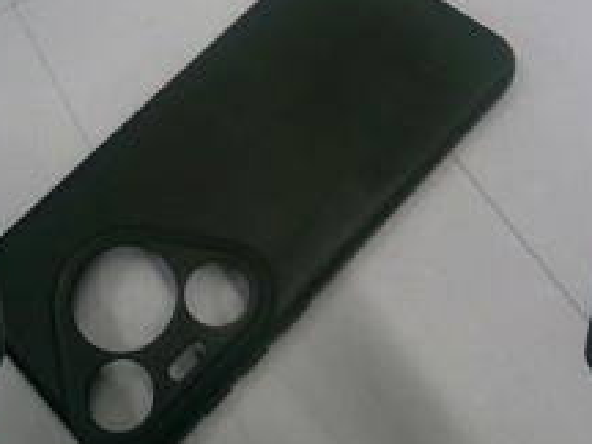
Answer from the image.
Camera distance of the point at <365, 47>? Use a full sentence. As far as I can tell, the point at <365, 47> is 182 millimetres from the camera.
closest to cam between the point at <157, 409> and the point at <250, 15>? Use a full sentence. From the camera's viewpoint, the closer of the point at <157, 409> and the point at <250, 15> is the point at <157, 409>.
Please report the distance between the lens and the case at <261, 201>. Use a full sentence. The estimated depth of the case at <261, 201> from the camera is 165 millimetres.
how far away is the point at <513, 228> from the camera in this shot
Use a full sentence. The image puts the point at <513, 228> at a depth of 173 millimetres.
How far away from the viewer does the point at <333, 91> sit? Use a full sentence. The point at <333, 91> has a depth from the camera of 177 millimetres.
